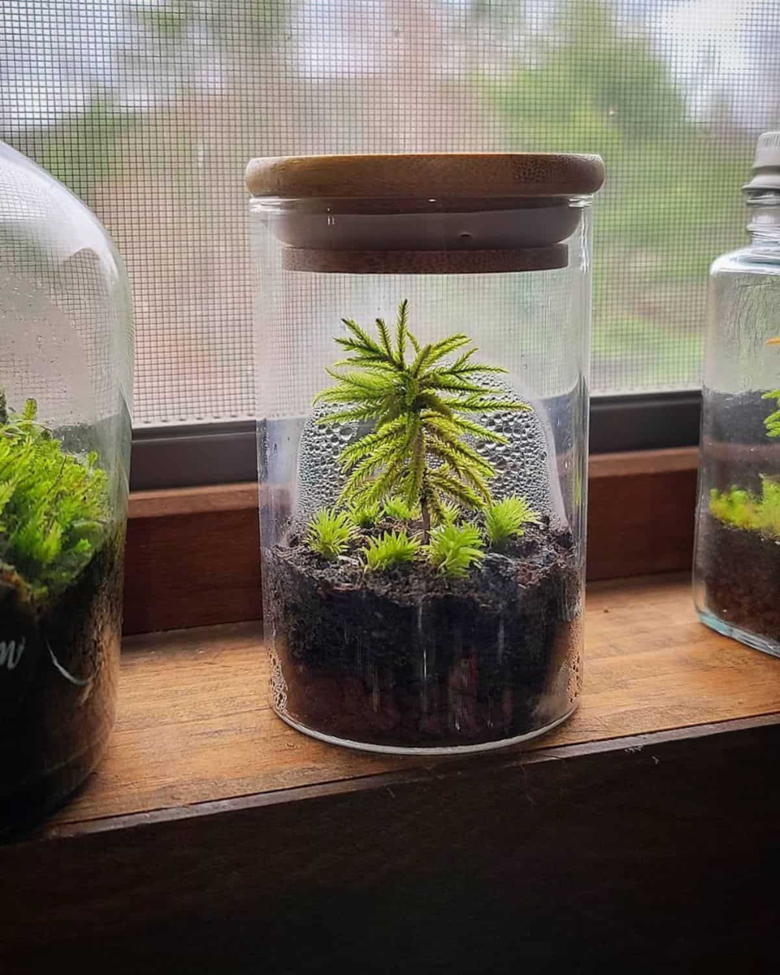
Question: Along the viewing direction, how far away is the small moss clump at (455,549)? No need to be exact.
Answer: 45cm

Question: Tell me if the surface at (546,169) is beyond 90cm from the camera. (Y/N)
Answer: N

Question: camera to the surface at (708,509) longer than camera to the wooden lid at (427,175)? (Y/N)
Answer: Y

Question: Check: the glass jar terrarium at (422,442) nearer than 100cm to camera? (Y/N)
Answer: Y

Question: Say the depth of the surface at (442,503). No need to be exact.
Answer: 46cm

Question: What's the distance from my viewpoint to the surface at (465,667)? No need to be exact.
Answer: 45cm

